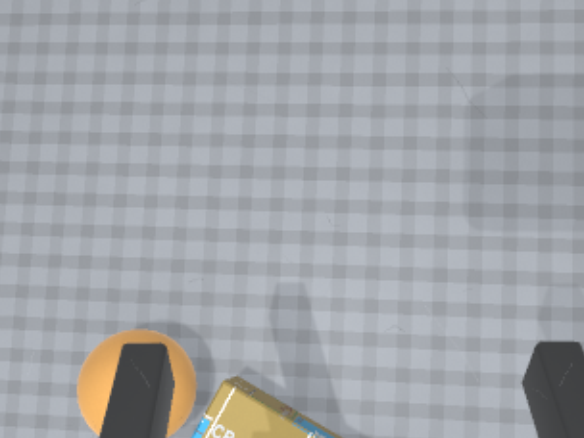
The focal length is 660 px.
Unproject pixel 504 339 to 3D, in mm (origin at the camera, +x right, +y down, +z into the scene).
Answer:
(75, 43, 232)

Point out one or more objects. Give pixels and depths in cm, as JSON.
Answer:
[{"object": "ball", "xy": [104, 371], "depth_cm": 20.6}]

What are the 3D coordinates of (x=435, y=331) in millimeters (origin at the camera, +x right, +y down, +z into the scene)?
(51, 40, 235)

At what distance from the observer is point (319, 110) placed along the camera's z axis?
9.98 inches

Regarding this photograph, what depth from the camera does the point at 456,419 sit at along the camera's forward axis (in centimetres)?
22.8

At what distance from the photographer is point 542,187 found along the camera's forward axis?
240 millimetres

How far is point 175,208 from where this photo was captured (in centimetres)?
25.3

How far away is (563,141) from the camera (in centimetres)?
24.2

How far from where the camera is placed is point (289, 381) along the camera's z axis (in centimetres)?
23.7

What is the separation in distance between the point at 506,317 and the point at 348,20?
126 millimetres

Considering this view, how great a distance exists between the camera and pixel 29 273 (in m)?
0.255

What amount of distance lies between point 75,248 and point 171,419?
82 millimetres

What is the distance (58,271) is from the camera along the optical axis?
0.253 meters
